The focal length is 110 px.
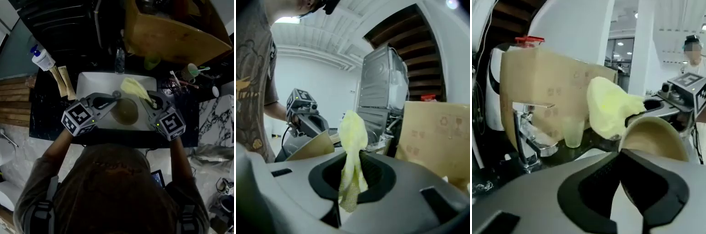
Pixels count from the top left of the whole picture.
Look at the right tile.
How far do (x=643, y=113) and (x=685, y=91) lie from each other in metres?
0.10

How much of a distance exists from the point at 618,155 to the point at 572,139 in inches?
11.98

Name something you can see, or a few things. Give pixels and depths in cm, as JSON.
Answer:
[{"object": "cloth", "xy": [608, 106], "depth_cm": 13.7}, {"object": "pale green cup", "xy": [572, 128], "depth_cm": 38.3}, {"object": "bowl", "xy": [660, 137], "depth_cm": 13.1}]

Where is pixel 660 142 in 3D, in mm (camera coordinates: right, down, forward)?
(97, 40, 132)

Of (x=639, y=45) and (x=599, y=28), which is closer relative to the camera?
(x=599, y=28)

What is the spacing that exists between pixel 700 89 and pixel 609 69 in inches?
20.79

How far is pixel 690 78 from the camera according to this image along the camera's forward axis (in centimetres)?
14.7

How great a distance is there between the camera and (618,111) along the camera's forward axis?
0.487ft

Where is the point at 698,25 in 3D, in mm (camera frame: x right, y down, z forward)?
(2448, -2100, 1039)

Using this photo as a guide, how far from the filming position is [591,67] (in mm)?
465

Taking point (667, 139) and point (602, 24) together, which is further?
point (602, 24)

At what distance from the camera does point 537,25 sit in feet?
4.37

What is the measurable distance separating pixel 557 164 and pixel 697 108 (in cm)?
37.4

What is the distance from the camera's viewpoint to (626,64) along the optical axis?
148.86 inches

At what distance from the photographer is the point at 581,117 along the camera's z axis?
54.6 centimetres

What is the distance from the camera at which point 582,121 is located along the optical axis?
396 mm

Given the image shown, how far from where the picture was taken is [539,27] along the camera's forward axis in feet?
4.24

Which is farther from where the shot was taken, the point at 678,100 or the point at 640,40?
the point at 640,40
